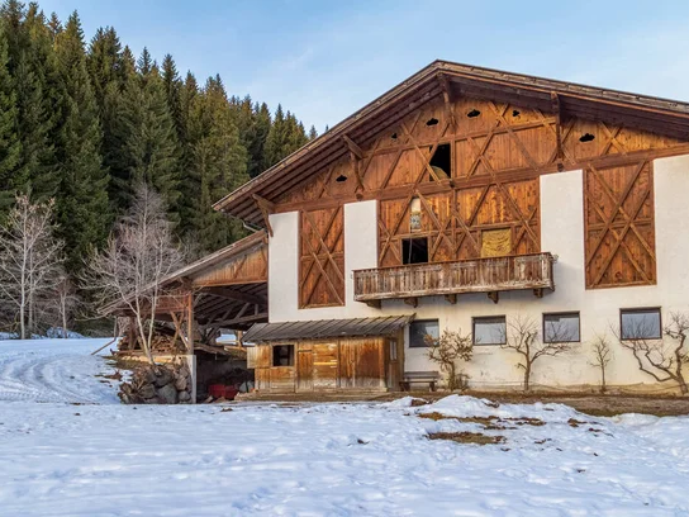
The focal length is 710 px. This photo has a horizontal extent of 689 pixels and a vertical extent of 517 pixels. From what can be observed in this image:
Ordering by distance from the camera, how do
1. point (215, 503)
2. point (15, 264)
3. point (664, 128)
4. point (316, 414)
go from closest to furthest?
point (215, 503), point (316, 414), point (664, 128), point (15, 264)

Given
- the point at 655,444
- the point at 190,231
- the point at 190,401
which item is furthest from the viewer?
the point at 190,231

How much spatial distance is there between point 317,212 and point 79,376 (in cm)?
1143

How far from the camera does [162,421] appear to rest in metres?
14.7

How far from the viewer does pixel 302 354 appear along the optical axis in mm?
27306

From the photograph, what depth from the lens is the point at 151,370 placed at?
29042mm

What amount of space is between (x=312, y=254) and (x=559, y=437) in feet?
56.5

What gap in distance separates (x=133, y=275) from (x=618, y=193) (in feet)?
107

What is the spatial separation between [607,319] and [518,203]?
5035 millimetres

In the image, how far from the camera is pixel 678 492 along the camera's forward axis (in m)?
8.34

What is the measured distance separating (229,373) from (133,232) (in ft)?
61.4

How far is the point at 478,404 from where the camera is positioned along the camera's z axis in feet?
51.3

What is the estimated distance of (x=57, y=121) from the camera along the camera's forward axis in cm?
5856

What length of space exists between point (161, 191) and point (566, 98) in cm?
4793

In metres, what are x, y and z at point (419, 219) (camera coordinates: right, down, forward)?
(2.85, -1.46, 27.00)

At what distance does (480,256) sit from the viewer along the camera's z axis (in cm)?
2552

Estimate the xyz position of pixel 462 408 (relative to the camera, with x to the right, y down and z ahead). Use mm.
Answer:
(2551, 3232, 15377)

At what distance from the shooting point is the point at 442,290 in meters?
25.1

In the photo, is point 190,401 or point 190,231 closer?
point 190,401

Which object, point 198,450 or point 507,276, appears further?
point 507,276

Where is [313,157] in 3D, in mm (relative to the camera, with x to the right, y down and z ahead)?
(-1244, -4036, 28648)

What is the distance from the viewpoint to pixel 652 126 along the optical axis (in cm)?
2321

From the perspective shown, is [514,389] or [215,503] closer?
[215,503]
